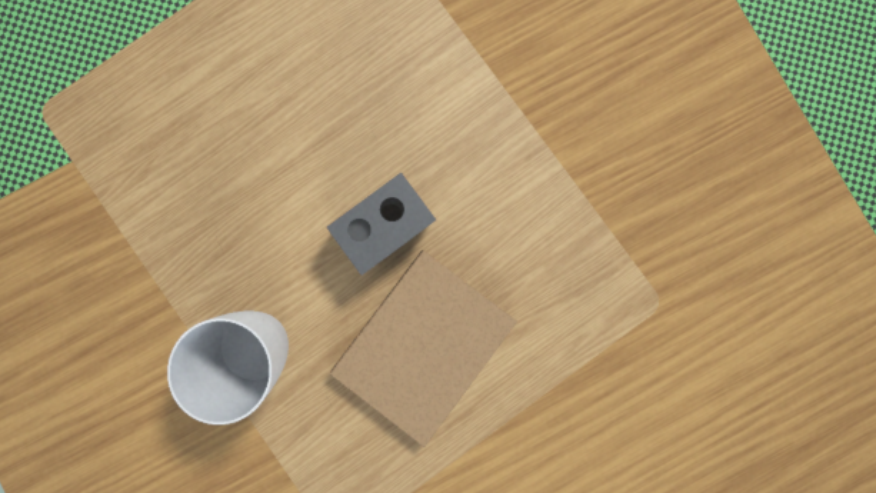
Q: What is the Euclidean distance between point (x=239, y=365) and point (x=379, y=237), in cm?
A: 16
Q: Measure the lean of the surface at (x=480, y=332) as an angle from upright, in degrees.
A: 90
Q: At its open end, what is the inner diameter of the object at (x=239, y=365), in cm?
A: 6
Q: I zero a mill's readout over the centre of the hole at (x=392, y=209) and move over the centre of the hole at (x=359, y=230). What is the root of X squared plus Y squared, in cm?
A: 3
